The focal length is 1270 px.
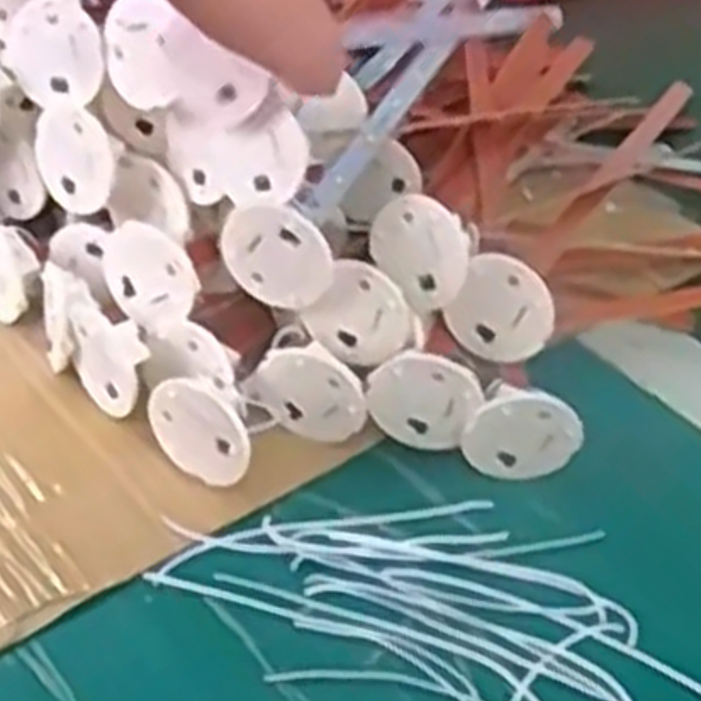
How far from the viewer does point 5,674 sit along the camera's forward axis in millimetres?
370

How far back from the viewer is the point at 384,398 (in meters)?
0.417

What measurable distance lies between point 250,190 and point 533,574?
15.3 centimetres

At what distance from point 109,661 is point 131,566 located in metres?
0.032

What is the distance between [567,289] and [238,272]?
0.454ft

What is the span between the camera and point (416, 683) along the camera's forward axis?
36.7 cm

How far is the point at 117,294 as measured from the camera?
1.461 ft

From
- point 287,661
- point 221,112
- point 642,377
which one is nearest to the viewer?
point 287,661

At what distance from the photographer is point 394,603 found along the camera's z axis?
1.278 feet

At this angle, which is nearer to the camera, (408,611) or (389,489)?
(408,611)

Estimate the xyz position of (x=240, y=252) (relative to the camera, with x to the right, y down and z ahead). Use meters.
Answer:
(-0.036, -0.033, 0.422)

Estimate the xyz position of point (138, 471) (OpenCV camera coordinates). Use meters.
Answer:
(-0.070, 0.040, 0.427)

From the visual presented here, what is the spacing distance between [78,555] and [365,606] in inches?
3.57

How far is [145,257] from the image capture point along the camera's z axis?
0.434 m

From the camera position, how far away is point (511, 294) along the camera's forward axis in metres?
0.421

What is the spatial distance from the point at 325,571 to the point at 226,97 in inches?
6.01

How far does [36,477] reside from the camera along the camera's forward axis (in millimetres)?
424

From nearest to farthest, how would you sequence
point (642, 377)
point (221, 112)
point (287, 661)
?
point (287, 661), point (221, 112), point (642, 377)

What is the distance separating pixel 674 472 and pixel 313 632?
14.0cm

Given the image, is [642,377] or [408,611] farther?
[642,377]

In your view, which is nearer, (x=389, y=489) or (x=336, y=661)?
(x=336, y=661)

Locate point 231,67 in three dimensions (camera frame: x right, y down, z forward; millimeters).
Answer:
(-37, -89, 399)

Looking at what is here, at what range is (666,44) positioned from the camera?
2.379 ft
